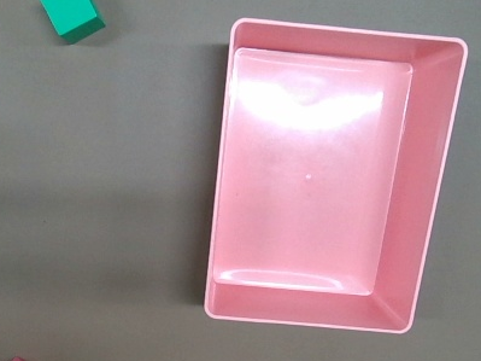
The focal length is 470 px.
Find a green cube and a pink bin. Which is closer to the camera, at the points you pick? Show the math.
Green cube: at (71, 11), depth: about 50.7 cm
Pink bin: at (340, 114), depth: about 57.8 cm
Comparison: 50.7 < 57.8
Closer: green cube
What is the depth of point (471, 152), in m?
0.585
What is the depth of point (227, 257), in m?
0.626
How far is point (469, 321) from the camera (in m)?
0.639
